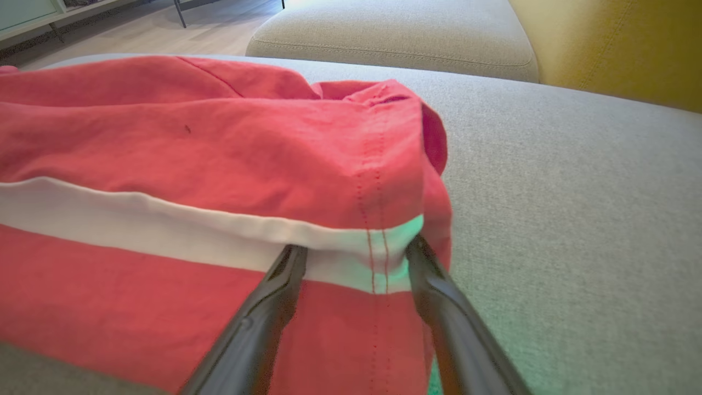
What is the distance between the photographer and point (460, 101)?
0.245 m

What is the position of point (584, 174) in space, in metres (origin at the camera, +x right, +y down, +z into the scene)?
(0.157, -0.031, 0.178)

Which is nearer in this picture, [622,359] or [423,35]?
[622,359]

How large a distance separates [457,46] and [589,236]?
1.472 ft

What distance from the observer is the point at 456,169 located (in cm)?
18.1

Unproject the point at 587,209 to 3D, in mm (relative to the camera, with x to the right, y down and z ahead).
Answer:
(141, -6, 158)

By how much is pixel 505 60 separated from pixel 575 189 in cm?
40.1

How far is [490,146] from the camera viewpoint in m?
0.198

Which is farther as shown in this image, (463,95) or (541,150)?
(463,95)

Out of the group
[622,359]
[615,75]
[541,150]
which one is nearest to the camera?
[622,359]

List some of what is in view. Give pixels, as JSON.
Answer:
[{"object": "garment", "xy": [219, 153]}, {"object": "hem", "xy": [356, 249]}]

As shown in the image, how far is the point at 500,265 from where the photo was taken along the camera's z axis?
135 mm

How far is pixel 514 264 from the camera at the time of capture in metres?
0.136

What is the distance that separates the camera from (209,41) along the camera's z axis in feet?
5.275

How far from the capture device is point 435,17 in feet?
1.736

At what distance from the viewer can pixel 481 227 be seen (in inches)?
5.92

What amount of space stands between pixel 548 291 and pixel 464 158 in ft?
0.328

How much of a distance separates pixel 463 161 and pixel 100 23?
3.181m
